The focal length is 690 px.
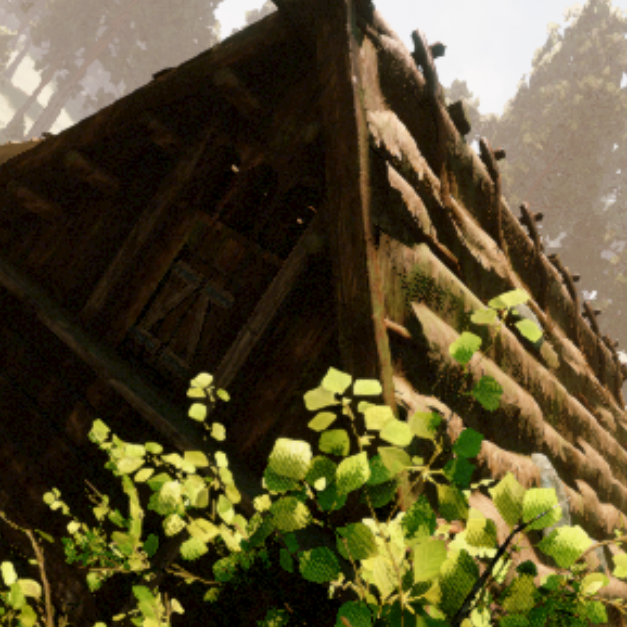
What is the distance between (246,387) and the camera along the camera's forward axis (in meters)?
6.26

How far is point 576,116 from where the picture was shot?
63.6 m

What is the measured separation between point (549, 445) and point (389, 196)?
375 cm

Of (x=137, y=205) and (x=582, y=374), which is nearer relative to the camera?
(x=137, y=205)

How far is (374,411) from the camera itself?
2110 millimetres

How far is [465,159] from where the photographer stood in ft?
26.3

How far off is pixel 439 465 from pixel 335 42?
3.69m

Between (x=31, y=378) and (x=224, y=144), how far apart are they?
302cm

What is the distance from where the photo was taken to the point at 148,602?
2.68 metres

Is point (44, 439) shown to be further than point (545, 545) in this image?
Yes

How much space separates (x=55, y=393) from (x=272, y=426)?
2.42 m

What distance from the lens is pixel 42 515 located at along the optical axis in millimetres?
6597

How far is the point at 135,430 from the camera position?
20.8ft

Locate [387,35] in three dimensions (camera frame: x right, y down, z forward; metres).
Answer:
(0.78, -2.66, 7.04)

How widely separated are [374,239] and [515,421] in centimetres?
307

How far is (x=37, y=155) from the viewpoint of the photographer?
27.6ft

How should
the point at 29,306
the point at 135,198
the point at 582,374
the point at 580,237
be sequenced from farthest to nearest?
the point at 580,237, the point at 582,374, the point at 135,198, the point at 29,306

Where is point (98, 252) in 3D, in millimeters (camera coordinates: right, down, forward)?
(-2226, -606, 8174)

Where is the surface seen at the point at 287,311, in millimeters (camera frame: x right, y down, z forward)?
(-183, 2, 6304)

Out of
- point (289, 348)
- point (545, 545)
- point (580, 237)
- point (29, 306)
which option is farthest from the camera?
point (580, 237)

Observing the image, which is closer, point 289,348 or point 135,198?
point 289,348

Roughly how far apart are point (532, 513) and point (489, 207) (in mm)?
7286

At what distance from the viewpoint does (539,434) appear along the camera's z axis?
7.40 meters
